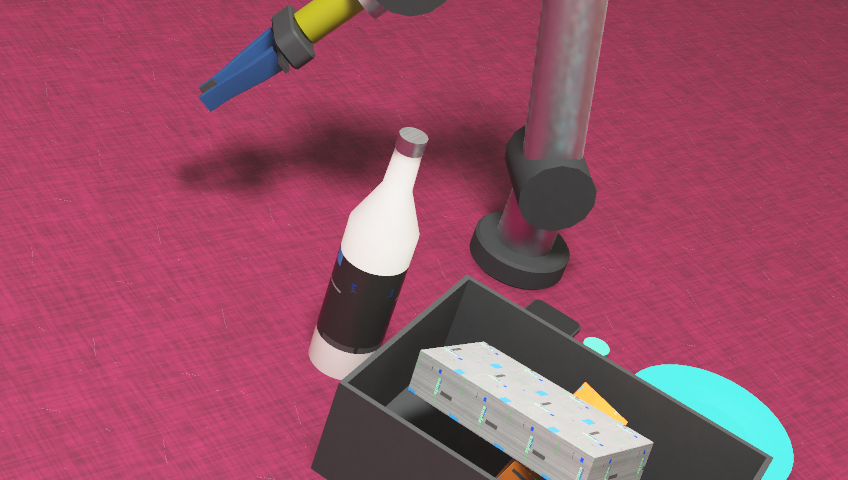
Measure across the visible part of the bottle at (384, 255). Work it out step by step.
Real size ≈ 7.4 cm
Edge pixels: (341, 242), (409, 264)
Size in pixels = √((409 − 341)² + (264 − 242)²) = 71 px
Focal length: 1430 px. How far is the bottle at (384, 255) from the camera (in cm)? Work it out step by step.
Distance from the camera = focal length × real size / size in pixels = 1430 × 7.4 / 71 = 149.0 cm
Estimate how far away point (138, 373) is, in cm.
148.3
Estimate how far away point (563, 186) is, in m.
1.714
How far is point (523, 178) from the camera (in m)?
1.717
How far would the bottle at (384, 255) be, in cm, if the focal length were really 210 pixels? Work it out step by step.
Distance from the camera = focal length × real size / size in pixels = 210 × 7.4 / 71 = 21.9 cm
